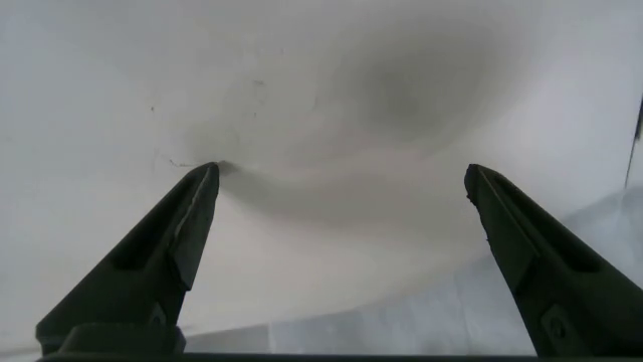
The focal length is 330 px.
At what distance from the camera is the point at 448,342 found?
0.625 m
